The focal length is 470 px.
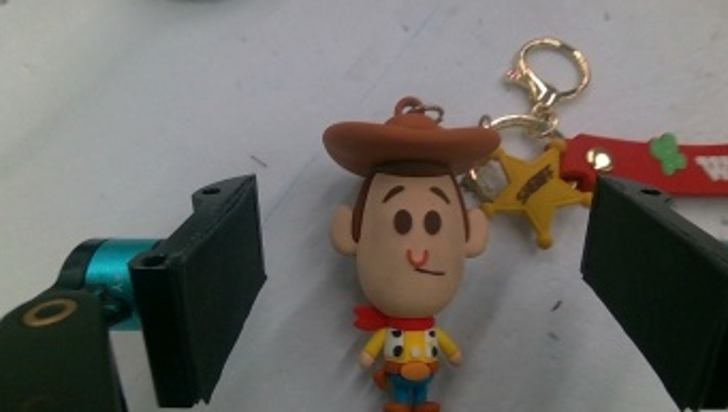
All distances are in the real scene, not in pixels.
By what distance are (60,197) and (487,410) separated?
11.8 centimetres

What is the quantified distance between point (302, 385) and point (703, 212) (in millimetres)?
119

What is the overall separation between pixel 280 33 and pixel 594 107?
3.96 inches

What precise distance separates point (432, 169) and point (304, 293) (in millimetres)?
43

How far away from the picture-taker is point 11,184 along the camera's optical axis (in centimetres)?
12.2

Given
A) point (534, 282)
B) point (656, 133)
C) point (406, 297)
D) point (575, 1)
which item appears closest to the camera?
point (406, 297)

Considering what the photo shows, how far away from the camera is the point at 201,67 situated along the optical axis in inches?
5.48

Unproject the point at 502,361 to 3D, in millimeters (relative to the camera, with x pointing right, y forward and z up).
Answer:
(33, 109, -37)

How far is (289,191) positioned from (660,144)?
0.11 metres

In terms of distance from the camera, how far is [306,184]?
125mm

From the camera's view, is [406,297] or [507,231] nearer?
[406,297]

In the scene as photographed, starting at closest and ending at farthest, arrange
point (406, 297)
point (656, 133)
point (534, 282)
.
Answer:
point (406, 297), point (534, 282), point (656, 133)

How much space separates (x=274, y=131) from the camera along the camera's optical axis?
0.13m

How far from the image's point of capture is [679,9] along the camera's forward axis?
0.521ft

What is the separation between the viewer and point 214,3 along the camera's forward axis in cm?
14.9

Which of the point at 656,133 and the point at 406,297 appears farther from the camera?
the point at 656,133

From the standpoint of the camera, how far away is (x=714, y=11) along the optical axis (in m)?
0.16

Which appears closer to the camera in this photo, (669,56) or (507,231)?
(507,231)

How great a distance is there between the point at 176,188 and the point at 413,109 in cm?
6.9

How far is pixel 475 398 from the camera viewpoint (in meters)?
0.11

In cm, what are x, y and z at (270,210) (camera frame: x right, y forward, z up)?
(-2.4, 12.2, -0.1)

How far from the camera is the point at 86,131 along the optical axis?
12.9 cm

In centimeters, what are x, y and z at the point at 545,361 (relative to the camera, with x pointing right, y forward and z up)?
(4.3, 10.9, -3.7)
